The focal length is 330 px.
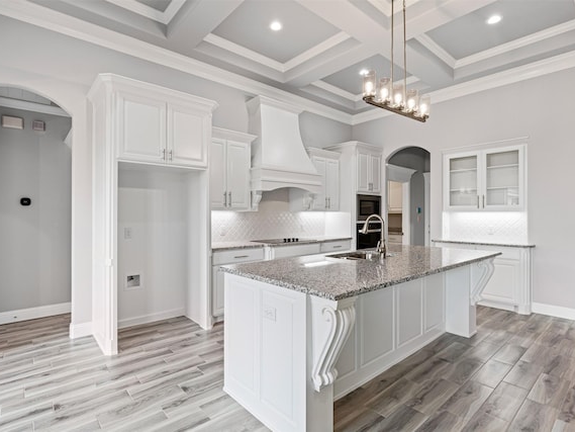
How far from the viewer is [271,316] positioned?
2.01 meters

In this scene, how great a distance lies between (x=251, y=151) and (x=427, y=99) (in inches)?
92.3

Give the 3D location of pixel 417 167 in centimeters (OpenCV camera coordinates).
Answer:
(303, -113, 779)

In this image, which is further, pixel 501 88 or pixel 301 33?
pixel 501 88

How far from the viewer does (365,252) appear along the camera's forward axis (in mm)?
3283

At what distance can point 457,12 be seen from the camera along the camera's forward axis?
3250mm

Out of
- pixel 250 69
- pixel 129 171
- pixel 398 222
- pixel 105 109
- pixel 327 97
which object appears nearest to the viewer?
pixel 105 109

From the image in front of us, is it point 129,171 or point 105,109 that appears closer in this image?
point 105,109

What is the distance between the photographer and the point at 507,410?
2265mm

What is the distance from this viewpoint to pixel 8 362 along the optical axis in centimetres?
281

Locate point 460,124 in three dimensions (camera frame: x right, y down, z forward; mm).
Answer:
(2645, -1395, 5149)

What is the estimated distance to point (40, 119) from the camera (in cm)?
410

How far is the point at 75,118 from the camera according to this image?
133 inches

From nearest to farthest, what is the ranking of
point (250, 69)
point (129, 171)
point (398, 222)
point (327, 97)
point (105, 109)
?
point (105, 109)
point (129, 171)
point (250, 69)
point (327, 97)
point (398, 222)

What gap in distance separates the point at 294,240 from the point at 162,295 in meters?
2.01

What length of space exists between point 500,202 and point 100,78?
17.0 feet

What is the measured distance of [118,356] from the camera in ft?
9.81

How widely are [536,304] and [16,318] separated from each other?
6.57 m

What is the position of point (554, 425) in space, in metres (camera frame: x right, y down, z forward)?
(1.66, 1.30, 2.11)

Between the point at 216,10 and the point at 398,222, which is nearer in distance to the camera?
the point at 216,10

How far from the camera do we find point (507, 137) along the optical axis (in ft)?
15.5

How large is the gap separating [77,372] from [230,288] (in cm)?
158

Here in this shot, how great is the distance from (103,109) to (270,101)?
7.52 ft
